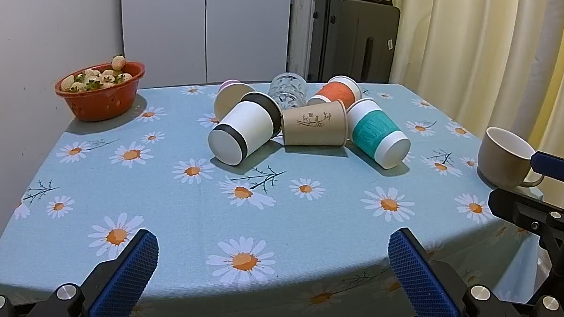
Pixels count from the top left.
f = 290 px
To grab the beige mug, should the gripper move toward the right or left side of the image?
right
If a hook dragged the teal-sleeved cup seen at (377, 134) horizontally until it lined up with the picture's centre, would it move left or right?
left
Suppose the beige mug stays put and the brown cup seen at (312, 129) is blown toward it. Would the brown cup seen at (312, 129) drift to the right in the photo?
yes
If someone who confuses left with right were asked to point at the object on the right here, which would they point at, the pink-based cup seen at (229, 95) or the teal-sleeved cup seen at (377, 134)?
the pink-based cup
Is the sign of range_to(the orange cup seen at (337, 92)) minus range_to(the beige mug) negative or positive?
positive
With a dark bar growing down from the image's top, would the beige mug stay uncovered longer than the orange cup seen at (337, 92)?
yes
